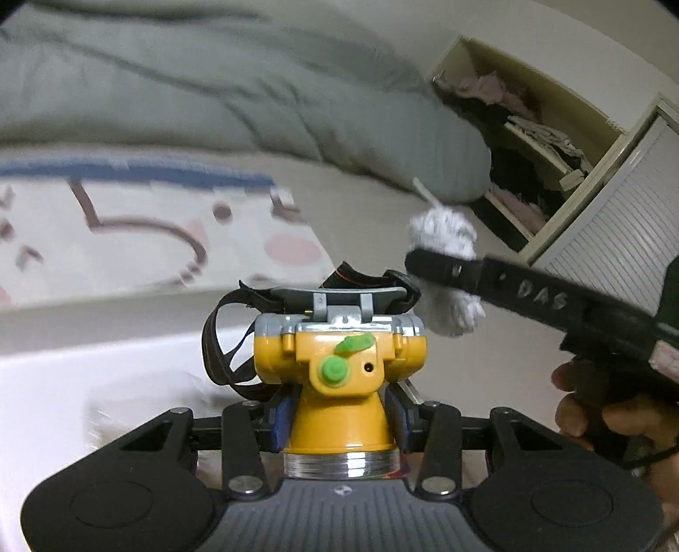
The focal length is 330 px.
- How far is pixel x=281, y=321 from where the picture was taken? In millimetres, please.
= 122
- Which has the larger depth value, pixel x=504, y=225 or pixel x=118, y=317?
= pixel x=504, y=225
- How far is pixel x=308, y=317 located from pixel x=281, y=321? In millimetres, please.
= 12
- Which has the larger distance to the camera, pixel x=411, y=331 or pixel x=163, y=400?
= pixel x=163, y=400
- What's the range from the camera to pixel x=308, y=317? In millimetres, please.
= 128
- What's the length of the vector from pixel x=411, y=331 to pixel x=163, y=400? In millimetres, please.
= 168
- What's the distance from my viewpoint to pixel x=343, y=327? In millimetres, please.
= 119
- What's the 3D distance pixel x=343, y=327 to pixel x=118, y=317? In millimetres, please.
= 161
